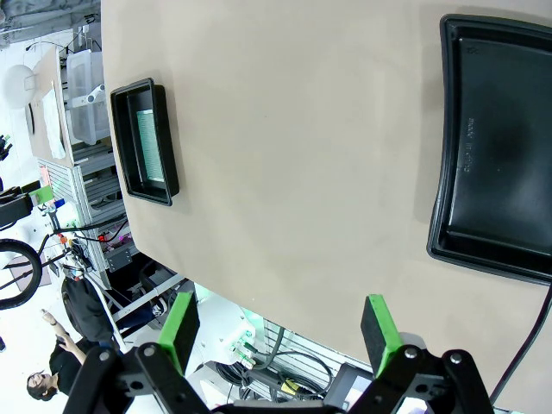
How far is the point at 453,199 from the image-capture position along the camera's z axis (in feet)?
0.757

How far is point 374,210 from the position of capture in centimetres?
28.3

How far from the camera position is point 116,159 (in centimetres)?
56.2

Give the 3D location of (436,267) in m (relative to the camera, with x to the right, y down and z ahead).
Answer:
(0.153, 0.050, 0.263)

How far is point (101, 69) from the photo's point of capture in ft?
4.512

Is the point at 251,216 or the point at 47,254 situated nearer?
the point at 251,216

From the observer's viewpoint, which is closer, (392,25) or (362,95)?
(392,25)

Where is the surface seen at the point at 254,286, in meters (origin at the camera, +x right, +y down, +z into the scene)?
(-0.031, 0.104, 0.437)

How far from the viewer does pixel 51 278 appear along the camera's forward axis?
2.193 m

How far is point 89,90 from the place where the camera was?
134.3cm

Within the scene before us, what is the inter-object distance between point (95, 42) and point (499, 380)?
9.963 ft

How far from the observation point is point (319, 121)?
0.932 ft

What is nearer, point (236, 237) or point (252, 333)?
point (236, 237)

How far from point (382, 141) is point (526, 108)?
13.1 cm

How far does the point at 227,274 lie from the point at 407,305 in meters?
0.273

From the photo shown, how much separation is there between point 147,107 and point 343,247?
14.09 inches

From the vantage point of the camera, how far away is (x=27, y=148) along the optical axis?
1839mm

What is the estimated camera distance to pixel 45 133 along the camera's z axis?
1355 millimetres

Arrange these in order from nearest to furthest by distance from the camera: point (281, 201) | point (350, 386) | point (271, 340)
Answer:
1. point (281, 201)
2. point (350, 386)
3. point (271, 340)

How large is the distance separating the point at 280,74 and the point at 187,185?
0.752ft

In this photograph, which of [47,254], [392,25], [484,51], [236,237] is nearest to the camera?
[484,51]

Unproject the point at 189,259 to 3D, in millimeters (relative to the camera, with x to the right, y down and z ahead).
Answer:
(-150, 78, 521)

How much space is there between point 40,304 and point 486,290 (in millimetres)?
3073
